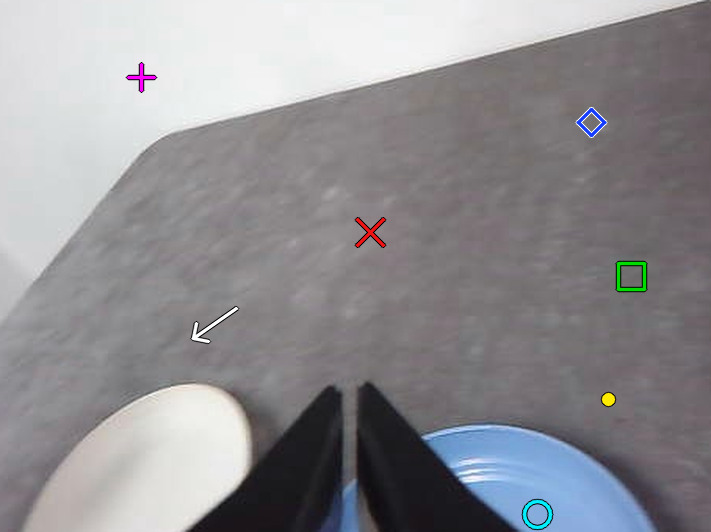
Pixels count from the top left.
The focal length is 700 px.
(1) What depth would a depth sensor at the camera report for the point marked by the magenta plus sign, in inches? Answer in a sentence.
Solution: From where the picture was taken, the point marked by the magenta plus sign is about 37 inches away.
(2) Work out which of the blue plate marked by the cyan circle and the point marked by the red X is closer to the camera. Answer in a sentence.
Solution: Measured from the camera, the closer of the blue plate marked by the cyan circle and the point marked by the red X is the blue plate marked by the cyan circle.
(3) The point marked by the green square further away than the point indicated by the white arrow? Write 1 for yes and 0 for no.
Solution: 0
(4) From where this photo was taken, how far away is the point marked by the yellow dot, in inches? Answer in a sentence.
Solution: The point marked by the yellow dot appears at a camera distance of 16 inches.
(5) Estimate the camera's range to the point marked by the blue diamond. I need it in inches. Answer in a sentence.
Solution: From the lens, the point marked by the blue diamond is about 23 inches away.
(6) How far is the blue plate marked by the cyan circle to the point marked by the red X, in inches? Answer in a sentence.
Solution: The estimated distance from the point marked by the red X to the blue plate marked by the cyan circle is 12 inches.
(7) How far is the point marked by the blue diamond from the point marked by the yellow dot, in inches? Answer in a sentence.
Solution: The distance of the point marked by the blue diamond from the point marked by the yellow dot is about 11 inches.
